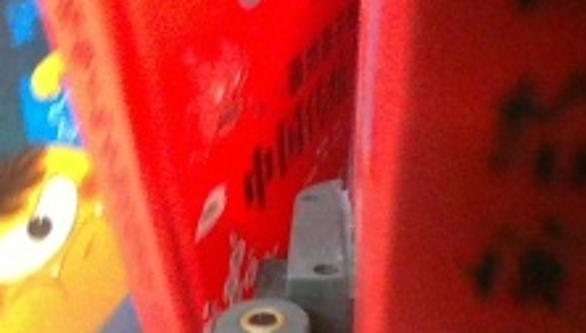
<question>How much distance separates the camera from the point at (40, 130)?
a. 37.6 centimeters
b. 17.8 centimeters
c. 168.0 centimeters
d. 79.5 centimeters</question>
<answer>b</answer>
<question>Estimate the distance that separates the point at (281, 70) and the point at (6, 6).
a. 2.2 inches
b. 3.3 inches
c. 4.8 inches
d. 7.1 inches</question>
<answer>b</answer>
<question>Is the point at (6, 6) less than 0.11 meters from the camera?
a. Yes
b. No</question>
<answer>b</answer>
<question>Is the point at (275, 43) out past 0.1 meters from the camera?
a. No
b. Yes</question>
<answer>b</answer>
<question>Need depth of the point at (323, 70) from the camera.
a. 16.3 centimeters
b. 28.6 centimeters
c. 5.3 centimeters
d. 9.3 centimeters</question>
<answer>a</answer>
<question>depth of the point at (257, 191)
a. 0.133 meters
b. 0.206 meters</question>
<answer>a</answer>
